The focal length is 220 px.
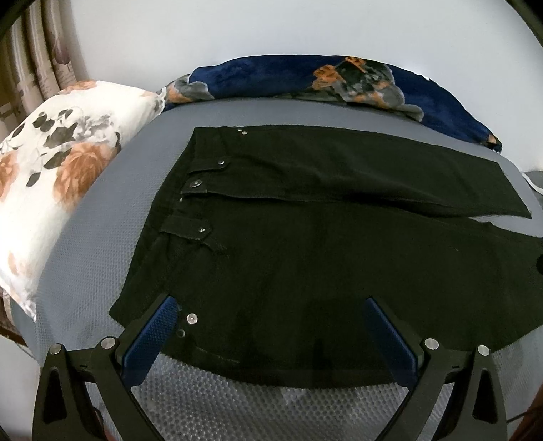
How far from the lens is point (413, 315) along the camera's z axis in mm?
170

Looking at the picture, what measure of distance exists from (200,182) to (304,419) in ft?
0.957

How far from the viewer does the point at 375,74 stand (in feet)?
1.275

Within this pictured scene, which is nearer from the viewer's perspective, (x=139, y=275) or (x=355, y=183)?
(x=139, y=275)

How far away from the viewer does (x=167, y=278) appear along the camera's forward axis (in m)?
0.202

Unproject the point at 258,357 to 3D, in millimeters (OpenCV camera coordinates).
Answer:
(-10, 114, 158)

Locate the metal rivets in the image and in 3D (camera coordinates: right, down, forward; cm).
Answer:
[192,318], at (-7.2, 8.9, 17.8)

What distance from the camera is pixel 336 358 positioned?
6.09 inches

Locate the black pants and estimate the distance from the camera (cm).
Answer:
(322,247), 22.2 cm

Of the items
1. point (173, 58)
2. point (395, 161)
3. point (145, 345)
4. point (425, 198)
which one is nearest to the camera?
point (145, 345)

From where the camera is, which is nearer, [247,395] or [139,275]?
[247,395]

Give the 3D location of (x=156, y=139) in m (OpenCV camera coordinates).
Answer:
(-0.238, -0.171, 0.393)

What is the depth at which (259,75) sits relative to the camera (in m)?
0.430

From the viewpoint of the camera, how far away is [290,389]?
140 mm

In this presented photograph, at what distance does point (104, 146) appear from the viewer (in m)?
0.347

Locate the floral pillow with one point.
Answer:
(47, 175)

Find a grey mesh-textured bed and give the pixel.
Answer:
(100,239)

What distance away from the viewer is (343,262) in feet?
0.692

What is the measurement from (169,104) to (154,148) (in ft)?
0.729

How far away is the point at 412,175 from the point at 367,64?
0.313m

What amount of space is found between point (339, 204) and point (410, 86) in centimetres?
41.2
